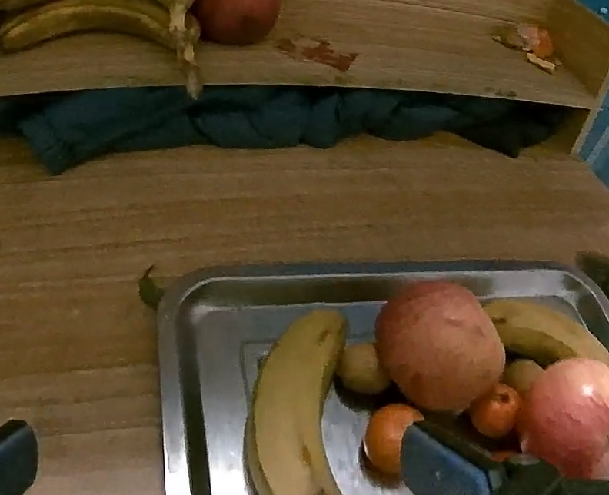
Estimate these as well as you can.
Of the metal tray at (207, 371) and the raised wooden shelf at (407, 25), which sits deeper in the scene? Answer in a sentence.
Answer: As for the metal tray at (207, 371) and the raised wooden shelf at (407, 25), the farther away is the raised wooden shelf.
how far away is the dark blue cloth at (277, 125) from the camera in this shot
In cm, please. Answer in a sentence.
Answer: In camera coordinates, the dark blue cloth at (277, 125) has a depth of 42.6cm.
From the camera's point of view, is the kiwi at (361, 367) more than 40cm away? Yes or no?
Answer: no
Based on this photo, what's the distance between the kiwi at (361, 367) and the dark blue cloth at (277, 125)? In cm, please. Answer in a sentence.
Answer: A straight line from the kiwi at (361, 367) to the dark blue cloth at (277, 125) would be 21.6cm long.
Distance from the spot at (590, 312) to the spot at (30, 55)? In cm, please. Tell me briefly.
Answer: Straight-line distance, the spot at (30, 55) to the spot at (590, 312): 43.5cm.
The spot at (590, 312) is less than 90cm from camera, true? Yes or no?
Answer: yes
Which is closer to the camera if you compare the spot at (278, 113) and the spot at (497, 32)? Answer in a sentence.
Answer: Between the spot at (278, 113) and the spot at (497, 32), the lens is nearest to the spot at (278, 113).
